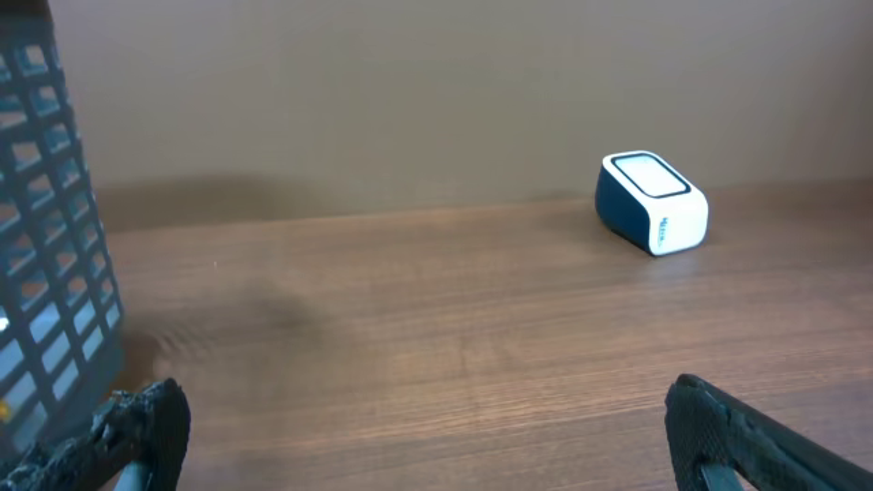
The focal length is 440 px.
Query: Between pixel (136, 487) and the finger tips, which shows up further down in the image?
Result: pixel (136, 487)
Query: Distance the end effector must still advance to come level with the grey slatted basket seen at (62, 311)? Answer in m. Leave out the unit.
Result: 0.168
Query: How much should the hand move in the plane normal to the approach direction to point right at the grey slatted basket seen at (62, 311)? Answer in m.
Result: left by 0.246, down by 0.093
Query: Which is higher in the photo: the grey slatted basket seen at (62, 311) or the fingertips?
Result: the grey slatted basket seen at (62, 311)
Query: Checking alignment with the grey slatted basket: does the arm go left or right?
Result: left
